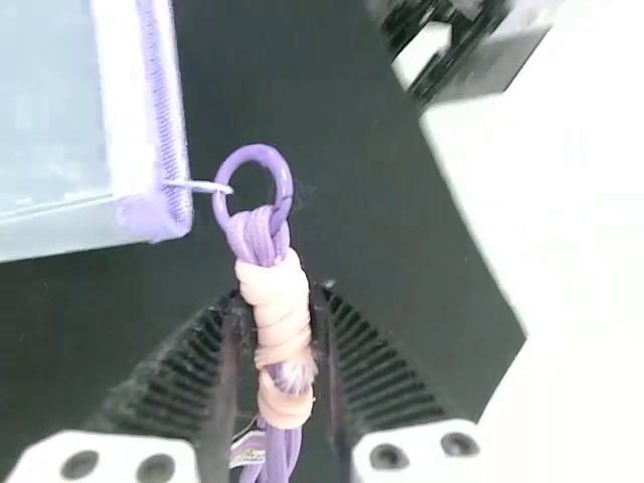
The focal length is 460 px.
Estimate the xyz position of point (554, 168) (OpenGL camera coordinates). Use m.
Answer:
(0.389, 0.111, -0.748)

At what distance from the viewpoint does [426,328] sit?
0.430m

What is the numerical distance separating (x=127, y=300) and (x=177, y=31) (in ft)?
0.543

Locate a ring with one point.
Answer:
(254, 181)

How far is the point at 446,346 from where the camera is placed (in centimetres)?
45.0

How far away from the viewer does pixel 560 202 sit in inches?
28.13

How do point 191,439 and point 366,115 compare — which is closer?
point 191,439

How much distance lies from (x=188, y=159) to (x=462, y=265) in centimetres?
28.7

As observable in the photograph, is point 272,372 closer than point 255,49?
Yes

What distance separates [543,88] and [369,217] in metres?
0.646

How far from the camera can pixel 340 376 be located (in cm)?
9.6

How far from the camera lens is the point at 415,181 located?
1.313 ft

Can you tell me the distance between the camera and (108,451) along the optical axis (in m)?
0.073

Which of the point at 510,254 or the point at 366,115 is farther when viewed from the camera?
the point at 510,254

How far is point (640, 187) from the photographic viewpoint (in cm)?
64.8

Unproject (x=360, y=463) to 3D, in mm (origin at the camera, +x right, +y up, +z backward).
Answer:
(7, -37, -74)

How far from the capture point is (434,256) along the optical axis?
1.394 ft

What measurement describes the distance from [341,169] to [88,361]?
0.710 feet
